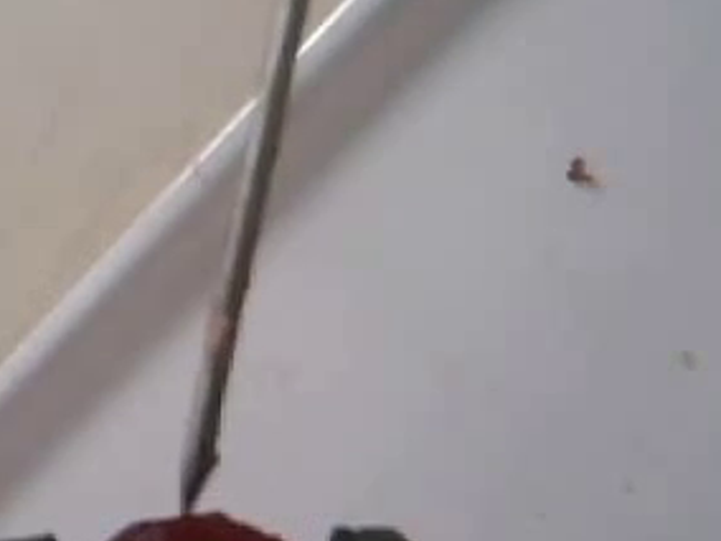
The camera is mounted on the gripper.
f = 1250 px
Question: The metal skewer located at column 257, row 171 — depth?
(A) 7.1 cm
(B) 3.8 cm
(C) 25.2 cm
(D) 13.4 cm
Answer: C

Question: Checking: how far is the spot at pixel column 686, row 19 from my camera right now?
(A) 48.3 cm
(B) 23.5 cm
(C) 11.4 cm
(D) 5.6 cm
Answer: B

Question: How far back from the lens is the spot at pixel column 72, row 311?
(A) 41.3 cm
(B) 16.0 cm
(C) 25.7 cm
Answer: C

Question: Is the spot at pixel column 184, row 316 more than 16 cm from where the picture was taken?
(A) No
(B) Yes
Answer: B

